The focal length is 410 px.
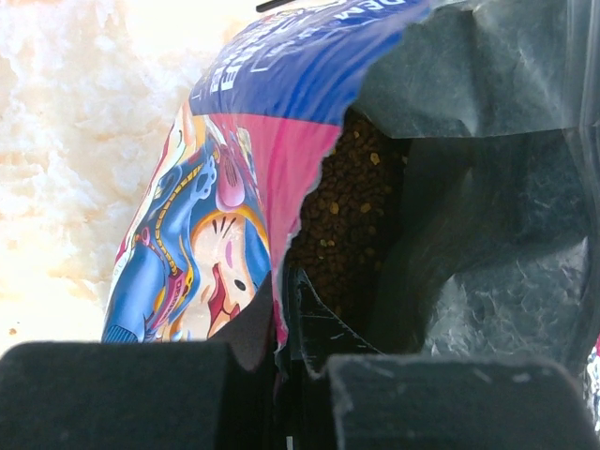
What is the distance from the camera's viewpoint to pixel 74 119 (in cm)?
36.2

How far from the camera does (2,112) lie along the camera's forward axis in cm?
35.2

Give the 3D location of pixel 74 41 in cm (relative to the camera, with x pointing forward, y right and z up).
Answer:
(35.7, -20.5, 16.6)

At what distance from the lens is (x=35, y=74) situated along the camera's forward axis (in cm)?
35.4

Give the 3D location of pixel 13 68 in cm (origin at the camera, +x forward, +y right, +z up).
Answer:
(35.1, -25.7, 14.0)

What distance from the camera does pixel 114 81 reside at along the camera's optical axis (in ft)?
1.20

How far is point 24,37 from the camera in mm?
351

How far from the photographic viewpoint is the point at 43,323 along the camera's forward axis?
0.37 m

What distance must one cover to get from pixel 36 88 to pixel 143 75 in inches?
3.79

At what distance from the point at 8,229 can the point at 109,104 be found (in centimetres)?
14.7

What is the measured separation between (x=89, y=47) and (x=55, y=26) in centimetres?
3.3

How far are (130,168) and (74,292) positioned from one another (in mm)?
129

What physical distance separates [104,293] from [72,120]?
16.3cm

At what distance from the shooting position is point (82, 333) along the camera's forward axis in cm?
37.7

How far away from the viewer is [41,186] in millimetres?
361

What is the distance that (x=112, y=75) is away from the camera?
36.4cm

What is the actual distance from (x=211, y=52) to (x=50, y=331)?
0.995ft

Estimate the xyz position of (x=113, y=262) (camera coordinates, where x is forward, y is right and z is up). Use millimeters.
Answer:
(375, -176, -35)
